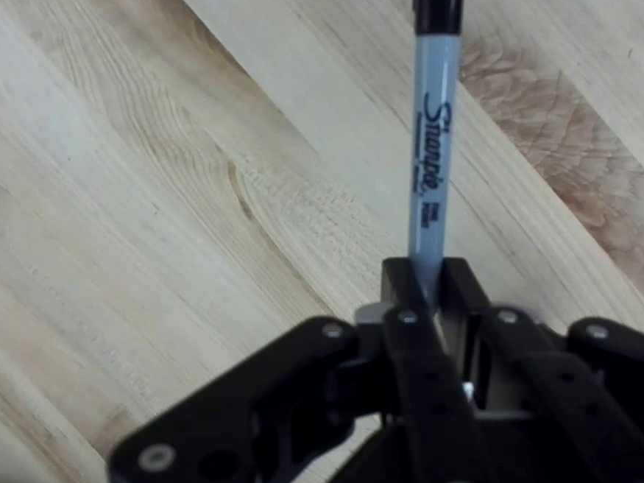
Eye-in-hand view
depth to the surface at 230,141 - 12.6 inches
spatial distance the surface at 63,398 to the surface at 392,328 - 12.9 inches
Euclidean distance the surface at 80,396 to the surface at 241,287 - 5.6 inches
